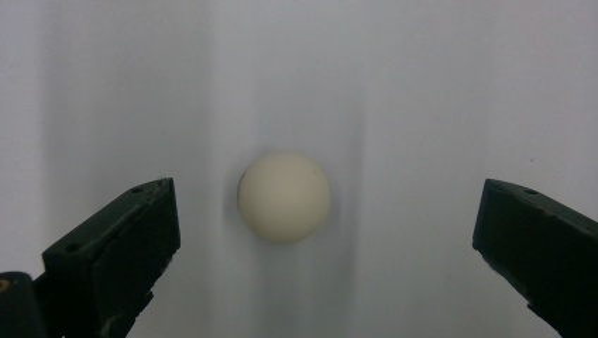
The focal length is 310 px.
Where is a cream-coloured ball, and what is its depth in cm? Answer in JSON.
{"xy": [284, 196], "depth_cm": 11.8}
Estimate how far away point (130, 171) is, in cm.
15.5
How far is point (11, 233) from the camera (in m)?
0.157
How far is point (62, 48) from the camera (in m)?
0.149
